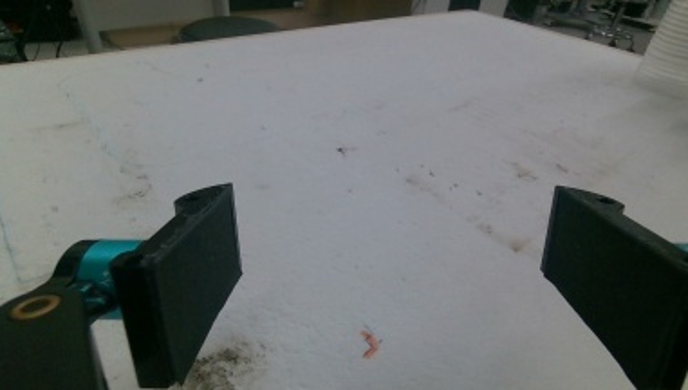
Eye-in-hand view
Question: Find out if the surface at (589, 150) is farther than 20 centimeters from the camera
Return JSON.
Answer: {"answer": true}

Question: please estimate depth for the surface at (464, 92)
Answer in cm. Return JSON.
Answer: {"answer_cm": 35.2}

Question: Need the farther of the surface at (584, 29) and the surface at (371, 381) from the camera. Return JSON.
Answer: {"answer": "surface at (584, 29)"}

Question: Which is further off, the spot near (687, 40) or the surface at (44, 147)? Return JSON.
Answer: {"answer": "spot near (687, 40)"}

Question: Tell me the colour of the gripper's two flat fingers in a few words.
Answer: They are black

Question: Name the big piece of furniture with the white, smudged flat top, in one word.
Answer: Table

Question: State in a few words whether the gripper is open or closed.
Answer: It is open

